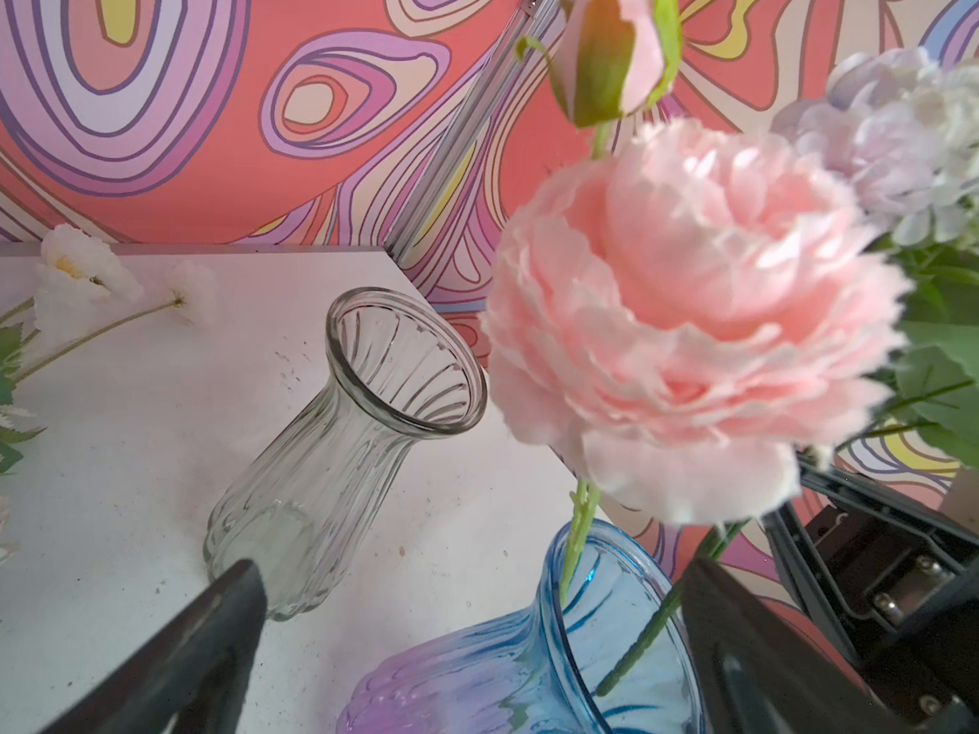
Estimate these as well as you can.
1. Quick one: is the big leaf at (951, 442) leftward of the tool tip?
No
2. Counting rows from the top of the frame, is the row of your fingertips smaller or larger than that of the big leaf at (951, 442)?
Larger
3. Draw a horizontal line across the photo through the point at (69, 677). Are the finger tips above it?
Yes
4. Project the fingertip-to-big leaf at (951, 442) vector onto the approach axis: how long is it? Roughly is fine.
5 cm
